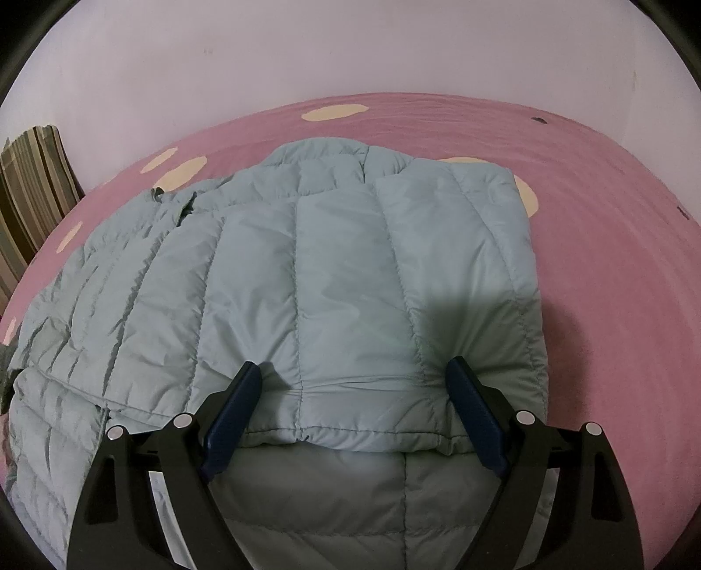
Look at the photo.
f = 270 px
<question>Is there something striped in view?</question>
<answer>Yes, there's a brown striped item at the left edge.</answer>
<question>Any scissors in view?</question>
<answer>No, none.</answer>
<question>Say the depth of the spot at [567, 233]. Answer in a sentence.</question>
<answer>Judging by eye, the spot at [567, 233] is 16.1 cm from the camera.</answer>
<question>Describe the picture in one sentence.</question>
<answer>A puffy grey-blue quilted garment lies partly folded on a pink surface with cream spots, with two dark gripper fingers reaching in from the bottom.</answer>
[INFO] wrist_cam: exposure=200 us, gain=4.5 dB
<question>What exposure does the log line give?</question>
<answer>200 us</answer>
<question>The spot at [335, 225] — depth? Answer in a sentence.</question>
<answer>From the viewpoint of this photo, the spot at [335, 225] is 14.4 cm away.</answer>
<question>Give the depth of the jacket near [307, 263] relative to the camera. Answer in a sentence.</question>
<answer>The depth at the jacket near [307, 263] is 13.1 cm.</answer>
